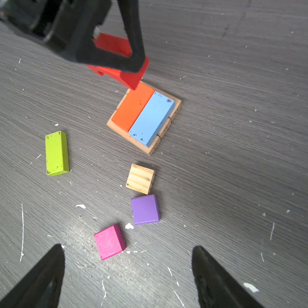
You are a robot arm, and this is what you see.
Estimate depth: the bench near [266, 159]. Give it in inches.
approximately 7 inches
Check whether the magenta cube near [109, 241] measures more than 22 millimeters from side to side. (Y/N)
Y
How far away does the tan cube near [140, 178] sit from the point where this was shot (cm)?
approximately 21 centimeters
